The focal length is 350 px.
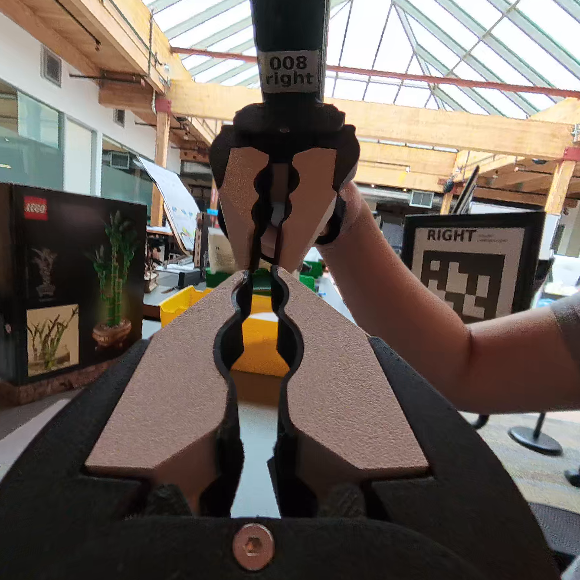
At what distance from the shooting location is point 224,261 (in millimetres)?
952

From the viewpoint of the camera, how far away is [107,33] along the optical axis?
4.472 m

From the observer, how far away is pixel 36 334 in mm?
407

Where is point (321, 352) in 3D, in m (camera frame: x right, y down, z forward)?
(0.008, 0.016, 0.091)

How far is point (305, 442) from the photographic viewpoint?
0.068 m

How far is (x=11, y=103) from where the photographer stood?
4620 mm

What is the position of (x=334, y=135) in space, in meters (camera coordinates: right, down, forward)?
(0.027, -0.095, 0.224)

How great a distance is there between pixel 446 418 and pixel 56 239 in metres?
0.474

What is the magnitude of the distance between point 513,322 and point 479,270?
28.7cm

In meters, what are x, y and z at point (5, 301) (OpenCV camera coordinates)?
(-0.335, 0.014, 0.386)

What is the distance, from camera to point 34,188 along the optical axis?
380 millimetres

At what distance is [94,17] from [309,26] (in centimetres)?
552.0

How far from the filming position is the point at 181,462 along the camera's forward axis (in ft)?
0.208

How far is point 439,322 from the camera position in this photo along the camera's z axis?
1.218 feet

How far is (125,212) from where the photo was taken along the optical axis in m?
0.496

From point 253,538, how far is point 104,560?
21 mm
